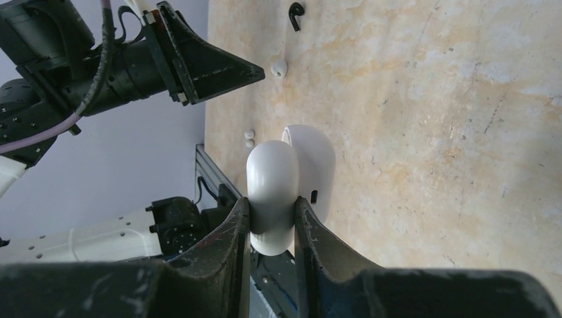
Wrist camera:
1. What's the extra depth of point (384, 187) beyond point (444, 233) (millimeters)? Answer in JSON.
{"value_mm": 46}
2. Identify the one closer to the camera: point (335, 303) or point (308, 120). Answer in JSON.
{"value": "point (335, 303)"}
3. What's the 3D distance point (335, 303) to point (168, 190) (millimeters)? Answer in JSON.
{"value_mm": 811}
